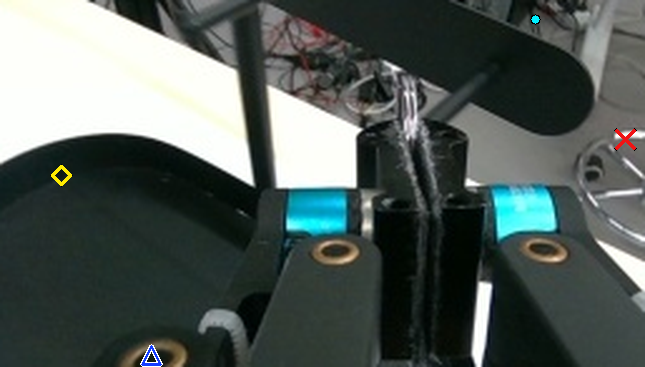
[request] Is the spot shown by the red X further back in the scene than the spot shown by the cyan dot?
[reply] No.
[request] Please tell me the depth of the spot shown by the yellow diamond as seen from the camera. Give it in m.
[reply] Around 0.343 m.
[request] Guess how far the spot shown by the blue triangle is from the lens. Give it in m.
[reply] Around 0.063 m.
